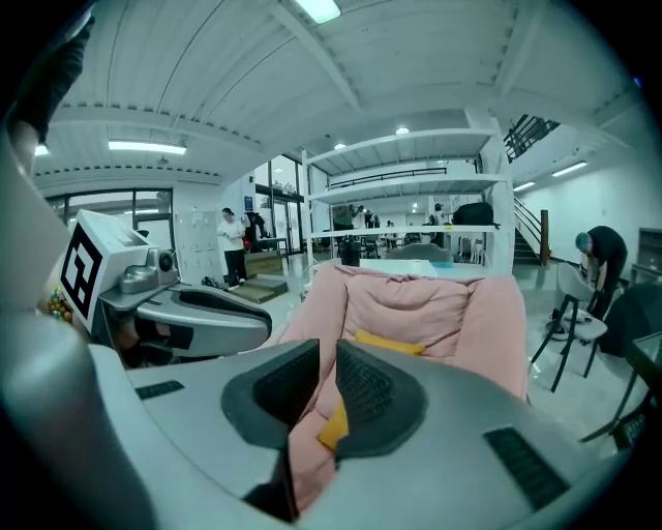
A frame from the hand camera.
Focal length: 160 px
Pixel [352, 153] — depth? Answer in m.
It's about 1.46m away.

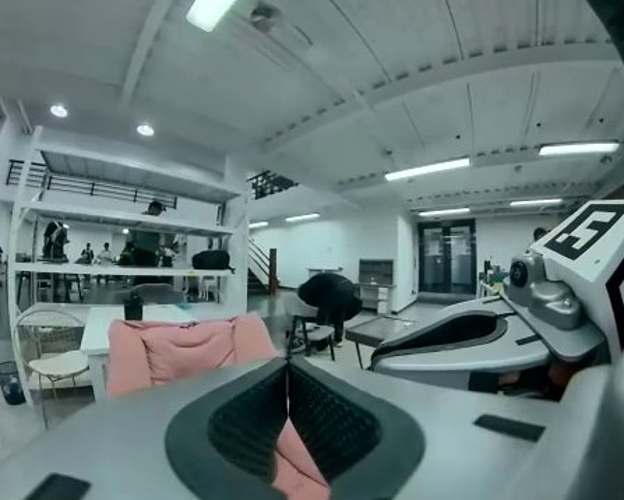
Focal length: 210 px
The armchair seen at [186, 348] — depth? Answer in m.
It's about 0.69m away.

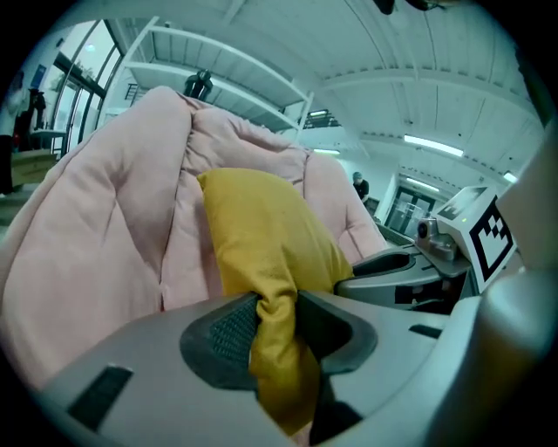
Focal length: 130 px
Pixel [303, 245] — depth? Answer in m.
It's about 0.11m away.

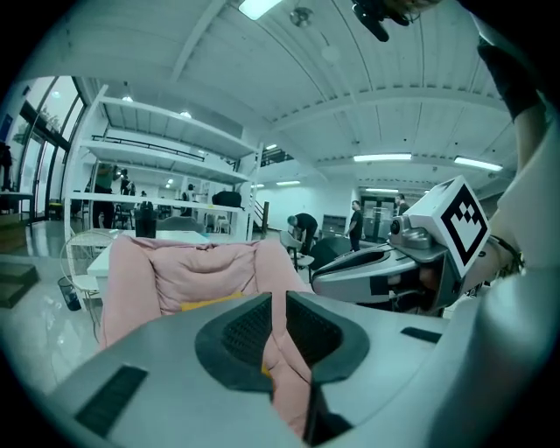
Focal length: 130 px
Pixel [250, 157] — depth? Answer in m.
It's about 1.91m away.

